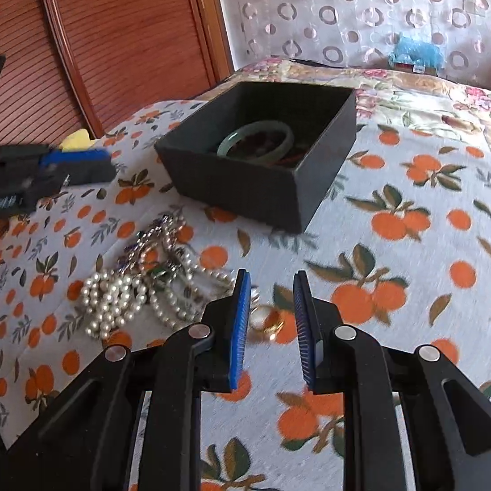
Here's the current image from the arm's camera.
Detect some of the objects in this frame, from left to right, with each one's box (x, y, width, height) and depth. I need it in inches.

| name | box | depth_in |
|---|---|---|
| white pearl necklace | [81, 213, 154, 127] | 6.9 |
| black box | [155, 82, 201, 151] | 9.5 |
| gold ring | [249, 305, 35, 36] | 5.9 |
| blue plastic package | [388, 35, 55, 36] | 57.8 |

